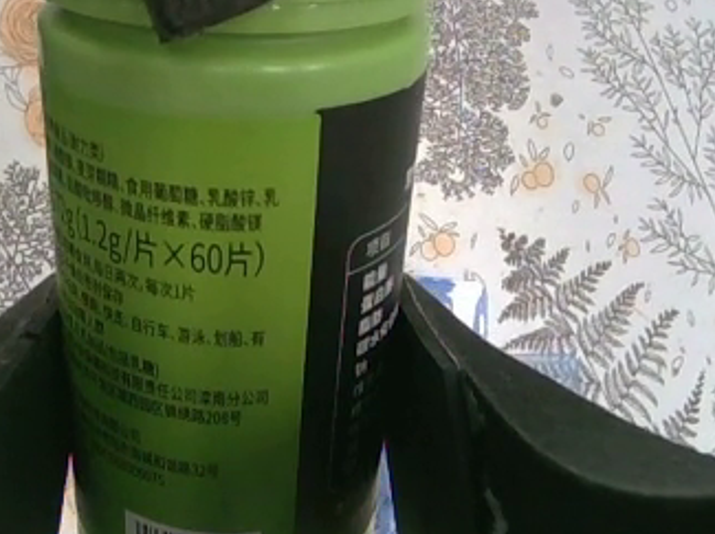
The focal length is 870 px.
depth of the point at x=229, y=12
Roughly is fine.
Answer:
~8cm
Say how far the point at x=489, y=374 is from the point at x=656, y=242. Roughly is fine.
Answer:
~33cm
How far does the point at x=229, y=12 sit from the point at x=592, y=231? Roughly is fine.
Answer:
~34cm
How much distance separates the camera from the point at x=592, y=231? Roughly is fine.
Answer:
~40cm
